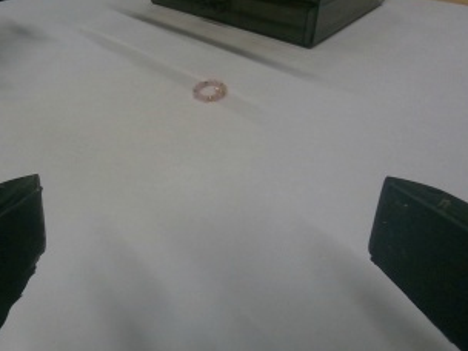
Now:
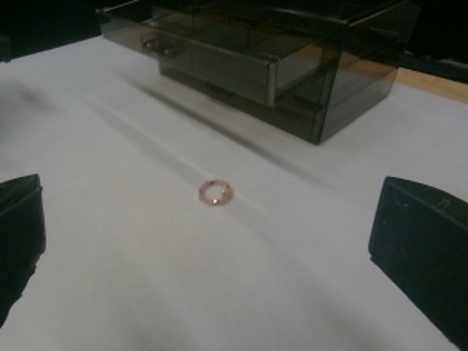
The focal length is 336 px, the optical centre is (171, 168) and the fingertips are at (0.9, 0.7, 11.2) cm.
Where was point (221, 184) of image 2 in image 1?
[215, 83]
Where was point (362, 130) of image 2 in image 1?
[356, 34]
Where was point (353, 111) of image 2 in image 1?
[346, 16]
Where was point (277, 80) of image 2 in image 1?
out of view
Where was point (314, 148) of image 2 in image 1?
[307, 51]
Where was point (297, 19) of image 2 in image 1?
out of view
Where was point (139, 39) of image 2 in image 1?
out of view
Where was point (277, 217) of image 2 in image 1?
[272, 107]
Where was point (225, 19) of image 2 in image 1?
out of view
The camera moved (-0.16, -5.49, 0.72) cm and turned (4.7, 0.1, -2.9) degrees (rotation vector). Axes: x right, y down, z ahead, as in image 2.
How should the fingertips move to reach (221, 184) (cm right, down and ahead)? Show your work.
In image 1: (215, 83)
Lens distortion: small
With the camera's turn undone = (215, 83) rotated by (-4.7, -0.1, 2.9) degrees = (217, 114)
Disparity in y = 114 - 184 = -70 px
Pixels from centre = 114 - 168 = -54 px
Depth = (focal length * move down - pixels from centre * move ahead) / disparity = (336 * (-5.49) - (-54) * 0.72) / (-70) = (-1844.64 - (-38.88)) / (-70) = -1805.76 / (-70) = 25.8 cm
Right of the camera = (x - centre x) * depth / focal length = (221 - 171) * 25.8 / 336 = 3.8 cm
Down from the camera = (y - centre y) * depth / focal length = (184 - 168) * 25.8 / 336 = 1.2 cm
Offset = (right, down, depth) - fingertips = (3.8, 1.2, 25.8) - (0.9, 0.7, 11.2) = (2.9, 0.5, 14.6) cm
Between the fingers? no
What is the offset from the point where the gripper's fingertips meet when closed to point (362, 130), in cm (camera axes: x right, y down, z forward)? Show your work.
In image 1: (356, 34)
Lens distortion: small
With the camera's turn undone = (356, 34) rotated by (-4.7, -0.1, 2.9) degrees = (356, 74)
Disparity in y = 74 - 130 = -56 px
Pixels from centre = 74 - 168 = -94 px
Depth = (focal length * move down - pixels from centre * move ahead) / disparity = (336 * (-5.49) - (-94) * 0.72) / (-56) = (-1844.64 - (-67.68)) / (-56) = -1776.96 / (-56) = 31.7 cm
Right of the camera ~ 18.2 cm
Down from the camera ~ -3.7 cm
Offset = (right, down, depth) - fingertips = (18.2, -3.7, 31.7) - (0.9, 0.7, 11.2) = (17.3, -4.4, 20.5) cm
Between the fingers? no
